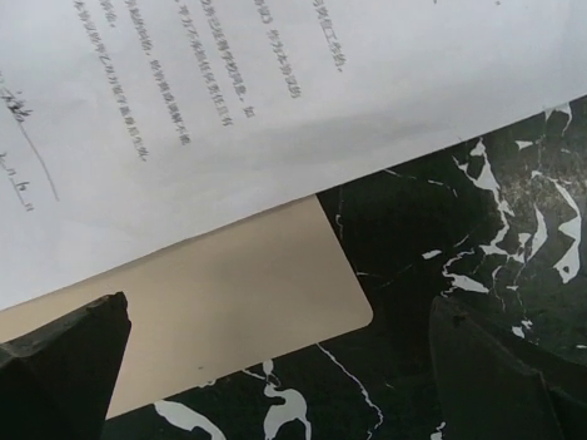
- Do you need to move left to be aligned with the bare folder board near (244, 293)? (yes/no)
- yes
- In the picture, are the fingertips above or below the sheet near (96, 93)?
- In the picture, the fingertips are below the sheet near (96, 93).
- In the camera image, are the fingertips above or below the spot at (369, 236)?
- The fingertips appear below the spot at (369, 236) in the camera image.
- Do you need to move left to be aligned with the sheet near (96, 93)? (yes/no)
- yes
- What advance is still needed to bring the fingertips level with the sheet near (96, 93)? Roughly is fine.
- 8cm more.
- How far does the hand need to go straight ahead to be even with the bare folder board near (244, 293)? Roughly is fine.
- 3cm more.
